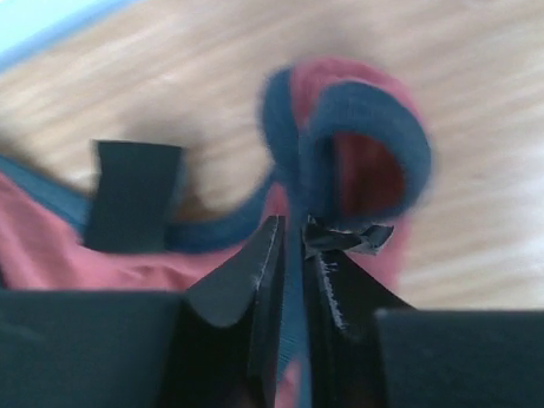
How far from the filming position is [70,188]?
0.215 meters

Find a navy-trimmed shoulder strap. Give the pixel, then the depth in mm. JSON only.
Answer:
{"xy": [327, 144], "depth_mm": 146}

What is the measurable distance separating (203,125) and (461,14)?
4.10 inches

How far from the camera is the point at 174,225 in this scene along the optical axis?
0.194 meters

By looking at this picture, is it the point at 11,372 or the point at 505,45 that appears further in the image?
the point at 505,45

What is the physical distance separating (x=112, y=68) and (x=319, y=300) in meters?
0.151

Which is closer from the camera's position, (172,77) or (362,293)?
(362,293)

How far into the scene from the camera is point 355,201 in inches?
5.95

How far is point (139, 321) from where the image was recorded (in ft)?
0.124

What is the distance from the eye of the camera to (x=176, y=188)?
0.597 feet

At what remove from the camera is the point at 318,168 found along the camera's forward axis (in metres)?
0.144

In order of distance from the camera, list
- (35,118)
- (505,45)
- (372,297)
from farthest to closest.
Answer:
(35,118)
(505,45)
(372,297)

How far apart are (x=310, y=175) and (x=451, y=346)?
11.3 cm

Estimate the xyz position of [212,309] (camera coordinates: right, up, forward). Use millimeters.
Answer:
(-9, -17, 76)

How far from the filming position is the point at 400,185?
14.8cm

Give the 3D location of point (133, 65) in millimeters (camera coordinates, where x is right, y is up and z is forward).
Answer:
(-58, 58, 193)

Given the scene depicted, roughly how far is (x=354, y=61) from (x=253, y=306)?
104mm

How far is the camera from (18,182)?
0.703 ft
